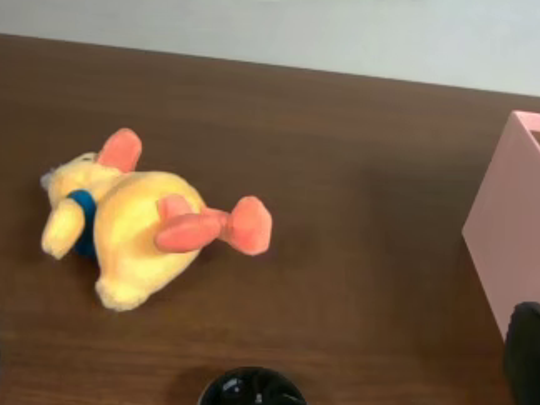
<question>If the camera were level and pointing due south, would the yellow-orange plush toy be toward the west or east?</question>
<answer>east</answer>
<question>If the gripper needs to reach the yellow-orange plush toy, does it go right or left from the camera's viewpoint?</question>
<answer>left</answer>
